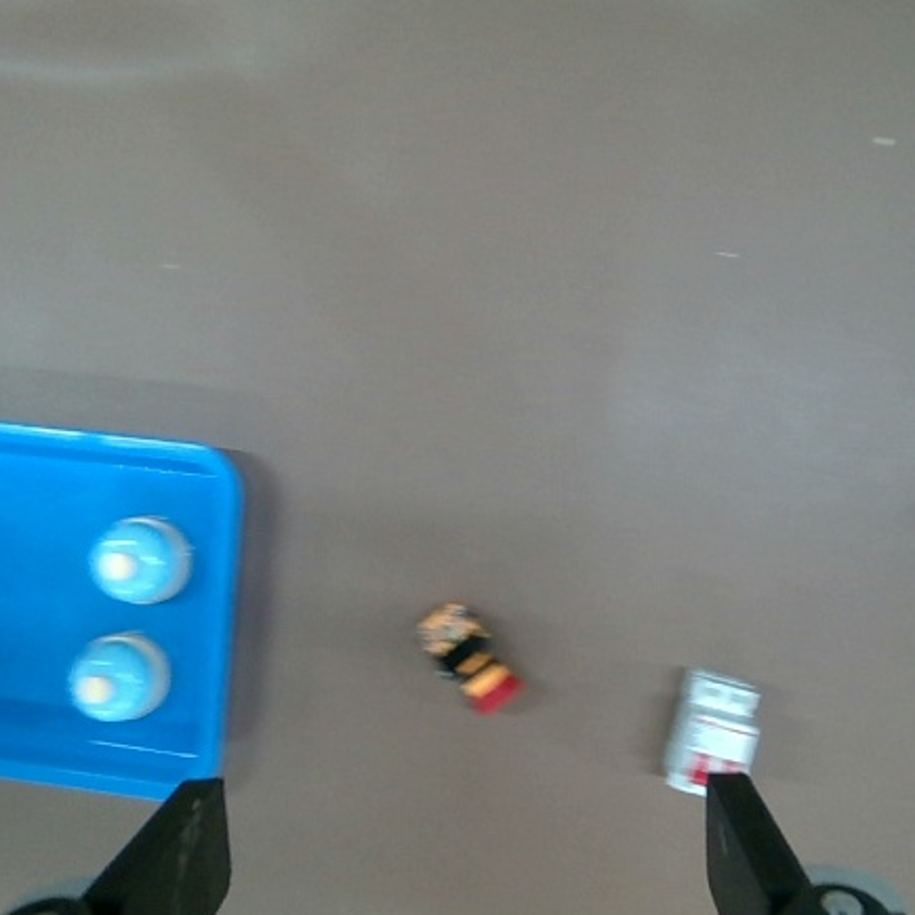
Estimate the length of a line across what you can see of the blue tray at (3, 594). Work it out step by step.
Physical size ≈ 26.2 cm
Opposite edges: (11, 777), (48, 430)
Apparent size = sqrt((48 - 11)^2 + (777 - 430)^2) = 349 px
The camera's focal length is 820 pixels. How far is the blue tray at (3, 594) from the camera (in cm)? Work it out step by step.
Distance from the camera = focal length * physical size / apparent size = 820 * 26.2 / 349 = 61.6 cm
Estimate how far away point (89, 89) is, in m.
0.60
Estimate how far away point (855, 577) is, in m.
0.56
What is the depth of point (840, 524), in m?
0.56
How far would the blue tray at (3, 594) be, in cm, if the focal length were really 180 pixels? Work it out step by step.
Distance from the camera = focal length * physical size / apparent size = 180 * 26.2 / 349 = 13.5 cm
